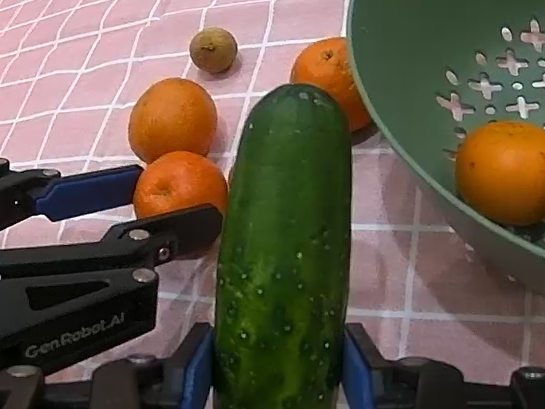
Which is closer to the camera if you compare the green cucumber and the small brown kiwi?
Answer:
the green cucumber
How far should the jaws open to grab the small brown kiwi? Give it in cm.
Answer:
about 3cm
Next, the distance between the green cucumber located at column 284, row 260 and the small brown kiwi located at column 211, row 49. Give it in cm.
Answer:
about 22cm
